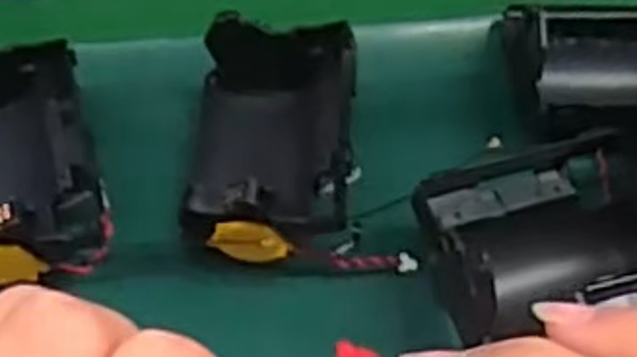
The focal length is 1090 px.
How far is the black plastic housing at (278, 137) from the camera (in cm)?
33.1
